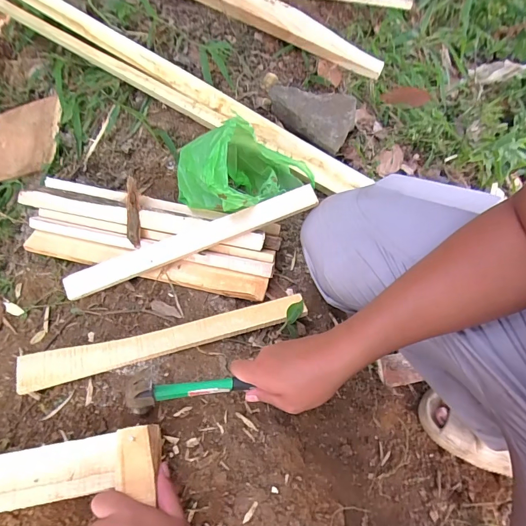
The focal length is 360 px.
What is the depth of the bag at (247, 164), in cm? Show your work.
Edge pixels: (177, 175), (314, 175)
Physical span: about 22.6 cm
Apparent span = 314 - 177 = 137 px
Depth = focal length * physical span / apparent span = 360 * 22.6 / 137 = 59.4 cm
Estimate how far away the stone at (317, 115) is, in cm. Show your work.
Edge pixels: (271, 109), (355, 122)
Physical span: about 17.2 cm
Apparent span = sqrt((355 - 271)^2 + (122 - 109)^2) = 85 px
Depth = focal length * physical span / apparent span = 360 * 17.2 / 85 = 72.8 cm
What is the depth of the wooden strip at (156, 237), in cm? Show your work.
Edge pixels: (38, 214), (275, 257)
Physical span: about 39.2 cm
Apparent span = sqrt((275 - 38)^2 + (257 - 214)^2) = 241 px
Depth = focal length * physical span / apparent span = 360 * 39.2 / 241 = 58.6 cm
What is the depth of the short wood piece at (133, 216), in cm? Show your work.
Edge pixels: (133, 177), (133, 246)
Physical span: about 11.1 cm
Apparent span = 246 - 177 = 69 px
Depth = focal length * physical span / apparent span = 360 * 11.1 / 69 = 57.9 cm
